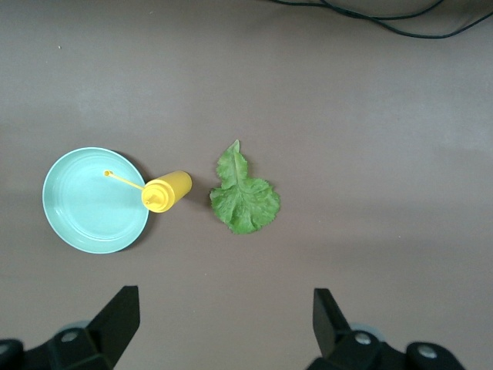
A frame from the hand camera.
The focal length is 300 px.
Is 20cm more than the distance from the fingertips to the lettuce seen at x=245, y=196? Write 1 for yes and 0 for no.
0

